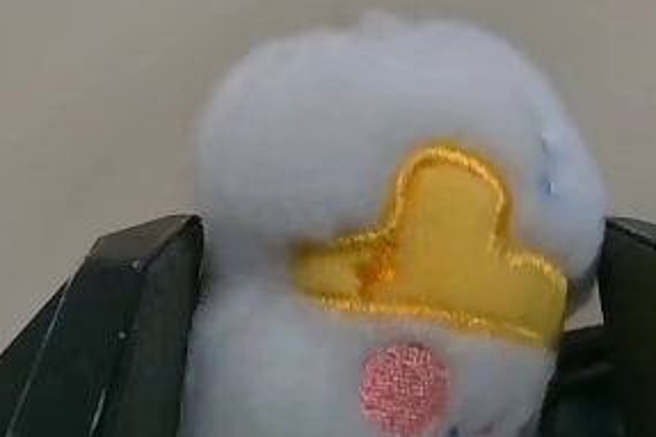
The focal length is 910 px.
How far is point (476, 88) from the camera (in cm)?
9.0
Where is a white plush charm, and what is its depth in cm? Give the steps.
Location: (401, 197)
Endpoints: (204, 299), (560, 323)
Size in pixels = √((560 − 204)² + (323 − 299)²) = 357 px
Real size ≈ 3.6 cm
Distance = focal length × real size / size in pixels = 910 × 3.6 / 357 = 9.2 cm
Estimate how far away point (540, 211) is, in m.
0.088
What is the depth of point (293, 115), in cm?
9.0
